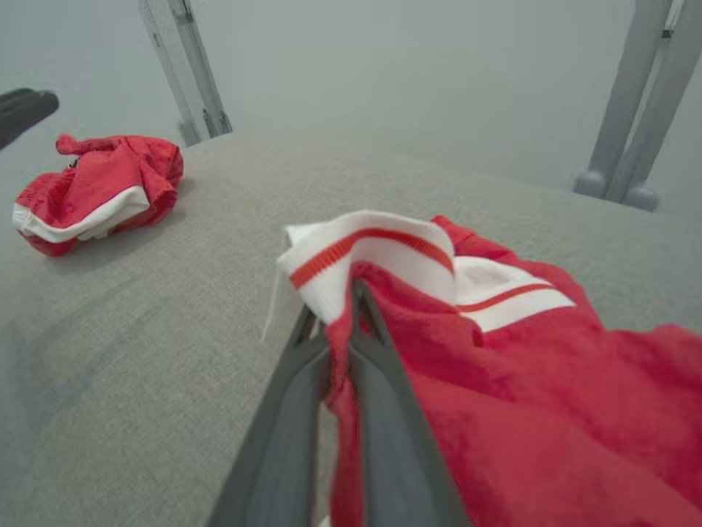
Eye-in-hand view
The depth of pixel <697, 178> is 48 centimetres.
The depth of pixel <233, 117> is 109 centimetres.
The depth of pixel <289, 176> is 38 centimetres.
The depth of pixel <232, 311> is 24 centimetres.
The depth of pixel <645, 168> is 52 centimetres.
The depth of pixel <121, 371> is 21 centimetres.
